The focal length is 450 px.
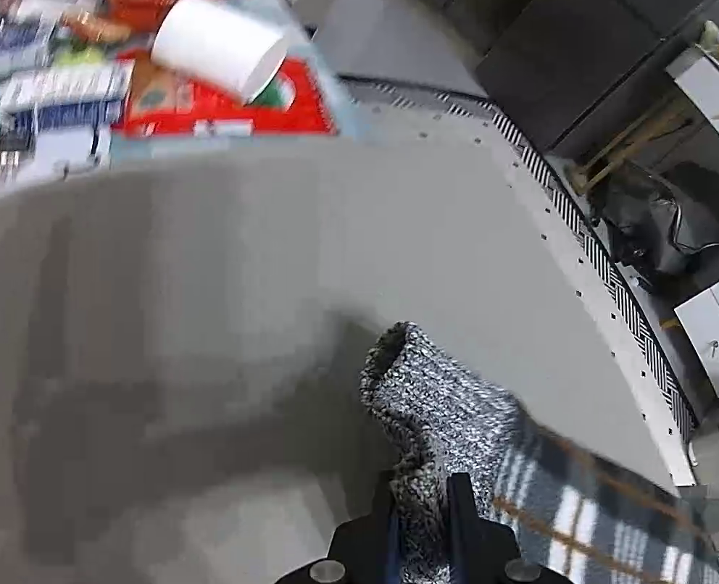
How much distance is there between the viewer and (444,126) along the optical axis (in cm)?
127.7

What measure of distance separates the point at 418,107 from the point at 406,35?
1.830 ft

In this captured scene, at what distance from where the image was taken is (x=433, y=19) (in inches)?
69.41

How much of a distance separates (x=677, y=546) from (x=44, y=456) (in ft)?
0.82

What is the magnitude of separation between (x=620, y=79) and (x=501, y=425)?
4.699 ft

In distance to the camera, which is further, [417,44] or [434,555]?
[417,44]

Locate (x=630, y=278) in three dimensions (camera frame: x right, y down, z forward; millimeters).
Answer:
(870, -76, 1265)

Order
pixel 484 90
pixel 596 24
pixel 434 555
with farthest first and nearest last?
pixel 484 90, pixel 596 24, pixel 434 555

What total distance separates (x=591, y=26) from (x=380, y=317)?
149.4 cm

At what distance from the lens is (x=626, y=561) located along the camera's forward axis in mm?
131

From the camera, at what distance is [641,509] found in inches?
5.63

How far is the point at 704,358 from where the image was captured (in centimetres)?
106.2

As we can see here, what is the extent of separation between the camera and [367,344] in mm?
157

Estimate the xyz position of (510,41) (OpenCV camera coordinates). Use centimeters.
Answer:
(50.0, -94.5, 138.8)

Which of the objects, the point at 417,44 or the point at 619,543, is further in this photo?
the point at 417,44

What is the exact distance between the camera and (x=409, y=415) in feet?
0.41

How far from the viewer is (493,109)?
4.966 ft

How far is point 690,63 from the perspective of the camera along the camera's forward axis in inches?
36.05

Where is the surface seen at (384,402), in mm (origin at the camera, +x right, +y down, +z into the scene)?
(7, 32, 126)

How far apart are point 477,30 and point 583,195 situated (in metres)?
0.83

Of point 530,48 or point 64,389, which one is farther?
point 530,48

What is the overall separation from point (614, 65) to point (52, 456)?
1.53 meters

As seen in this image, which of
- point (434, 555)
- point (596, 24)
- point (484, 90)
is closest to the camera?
point (434, 555)
